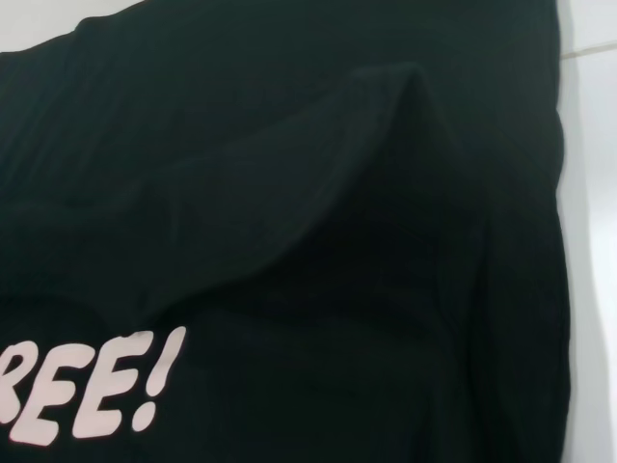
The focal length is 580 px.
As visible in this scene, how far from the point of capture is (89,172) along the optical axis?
41.0cm

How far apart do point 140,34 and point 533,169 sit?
36.6cm

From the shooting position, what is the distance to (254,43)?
412mm

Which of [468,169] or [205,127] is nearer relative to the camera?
[468,169]

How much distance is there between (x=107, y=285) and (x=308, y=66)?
7.14 inches

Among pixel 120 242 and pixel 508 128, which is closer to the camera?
pixel 508 128

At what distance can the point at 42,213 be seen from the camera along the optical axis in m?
0.402

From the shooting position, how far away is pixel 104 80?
18.82 inches

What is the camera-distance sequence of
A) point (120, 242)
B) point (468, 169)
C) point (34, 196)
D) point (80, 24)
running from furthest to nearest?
point (80, 24) → point (34, 196) → point (120, 242) → point (468, 169)

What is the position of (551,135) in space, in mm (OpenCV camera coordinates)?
(107, -44, 265)

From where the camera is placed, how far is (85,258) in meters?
0.355

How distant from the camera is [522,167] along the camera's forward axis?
0.262 metres

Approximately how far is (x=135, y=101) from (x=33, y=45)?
23.3 cm

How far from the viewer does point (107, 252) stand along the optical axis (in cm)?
35.0

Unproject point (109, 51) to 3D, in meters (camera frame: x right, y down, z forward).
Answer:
(-0.175, -0.155, 0.503)

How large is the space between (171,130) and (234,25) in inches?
3.97

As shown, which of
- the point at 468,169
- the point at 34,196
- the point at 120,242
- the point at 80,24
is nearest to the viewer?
the point at 468,169

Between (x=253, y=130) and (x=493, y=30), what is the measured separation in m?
0.148

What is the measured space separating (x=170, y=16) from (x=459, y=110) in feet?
0.976

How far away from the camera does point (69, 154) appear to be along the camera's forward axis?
434 mm

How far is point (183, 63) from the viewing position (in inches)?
17.30

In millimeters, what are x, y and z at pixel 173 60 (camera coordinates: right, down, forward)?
(-108, -132, 448)

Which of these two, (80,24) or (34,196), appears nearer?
(34,196)
